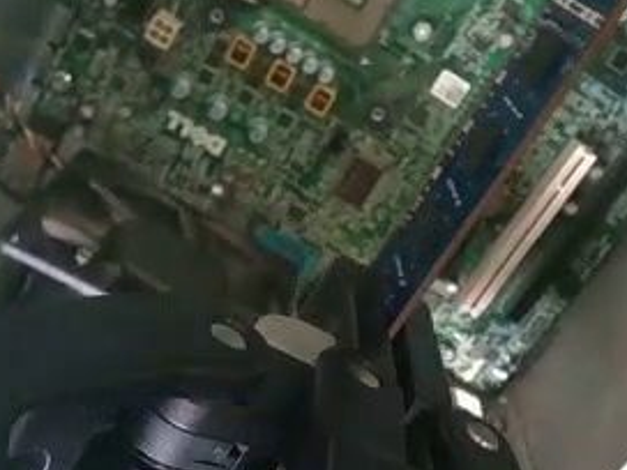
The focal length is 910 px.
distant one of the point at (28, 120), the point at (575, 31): point at (28, 120)
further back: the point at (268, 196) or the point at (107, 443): point at (268, 196)
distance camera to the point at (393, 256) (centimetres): 15
